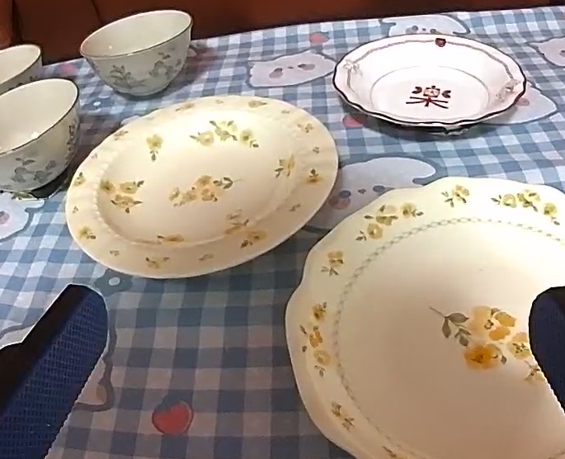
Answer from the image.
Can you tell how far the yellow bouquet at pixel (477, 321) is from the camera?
0.278 m.
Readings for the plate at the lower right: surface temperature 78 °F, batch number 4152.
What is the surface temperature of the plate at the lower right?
The surface temperature of the plate at the lower right is 78 °F.
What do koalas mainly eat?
Koalas mainly eat eucalyptus leaves.
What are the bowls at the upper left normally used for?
Holding food such as rice or soup
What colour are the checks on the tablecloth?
Blue and white
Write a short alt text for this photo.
Flower-patterned plates and bowls are set out on a checked tablecloth, with two gripper fingers at the edges.
